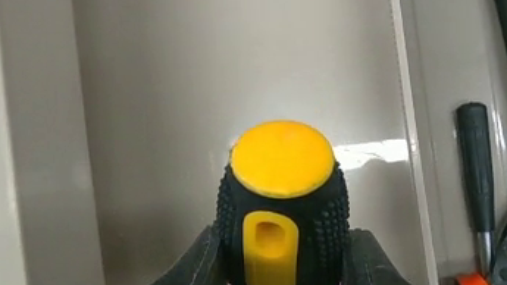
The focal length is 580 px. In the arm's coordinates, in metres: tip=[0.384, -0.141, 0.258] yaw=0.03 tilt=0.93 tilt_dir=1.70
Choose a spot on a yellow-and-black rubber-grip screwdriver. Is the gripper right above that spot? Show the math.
Yellow-and-black rubber-grip screwdriver: at (281, 163)
Spot straight below the gripper: (293, 242)
Gap right in the picture ≈ 0.005 m, ignoring height (the point only appears left of the landing spot because of the viewpoint)
Gap up in the picture ≈ 0.019 m
Picture right, in the arm's axes = (cos(yaw), sin(yaw)) = (cos(0.03), sin(0.03)) = (1.000, 0.030)
Picture up, in the arm's axes = (-sin(yaw), cos(yaw)) = (-0.030, 1.000)
Move = gap right × picture right + gap up × picture up = 0.005 × (1.000, 0.030) + 0.019 × (-0.030, 1.000) = (0.004, 0.019) m
Goal = tip + move = (0.384, -0.141) + (0.004, 0.019) = (0.388, -0.122) m
Distance to move = √(0.004² + 0.019²) = 0.019 m
Lined up (within 0.02 m)? 0.019 < 0.02, so yes
